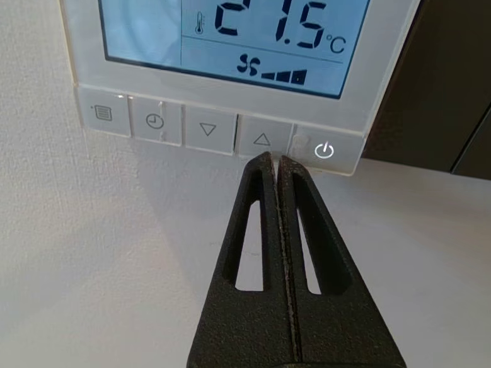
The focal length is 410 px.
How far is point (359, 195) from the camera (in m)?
0.15
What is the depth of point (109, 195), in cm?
16.8
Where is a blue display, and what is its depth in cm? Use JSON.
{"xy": [245, 16], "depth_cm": 9.7}
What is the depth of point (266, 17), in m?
0.10
